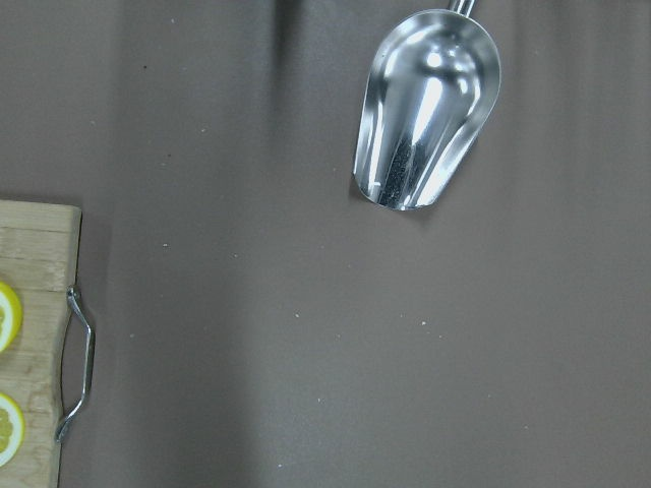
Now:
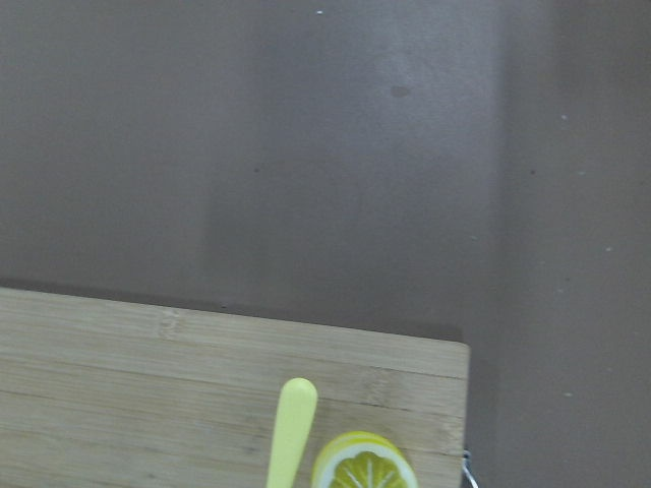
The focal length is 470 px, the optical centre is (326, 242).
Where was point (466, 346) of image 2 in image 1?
[71, 207]
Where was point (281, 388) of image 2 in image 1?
out of view
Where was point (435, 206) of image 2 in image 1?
[61, 96]
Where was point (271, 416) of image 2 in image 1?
out of view
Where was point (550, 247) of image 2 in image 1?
[156, 129]
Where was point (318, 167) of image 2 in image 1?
out of view
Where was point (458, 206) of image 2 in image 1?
[80, 96]
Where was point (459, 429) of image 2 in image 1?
[61, 271]
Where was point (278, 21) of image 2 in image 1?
out of view
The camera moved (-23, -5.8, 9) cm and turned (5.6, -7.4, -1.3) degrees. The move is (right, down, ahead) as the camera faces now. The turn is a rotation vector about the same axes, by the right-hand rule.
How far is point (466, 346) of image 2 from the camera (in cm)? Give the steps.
Same point in image 1: (71, 207)
Lens distortion: small
Without the rotation = (71, 207) rotated by (-5.6, 7.4, 1.3) degrees = (146, 249)
Shift in x = 146 - 466 = -320 px
Pixels from centre = 146 - 326 = -180 px
Depth = (focal length * move right - pixels from centre * move ahead) / shift = (470 * (-23) - (-180) * 9) / (-320) = (-10810 - (-1620)) / (-320) = -9190 / (-320) = 28.7 cm
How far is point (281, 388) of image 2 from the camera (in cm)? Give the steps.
Same point in image 1: out of view, so can't triangulate
Depth ≈ 29.0 cm
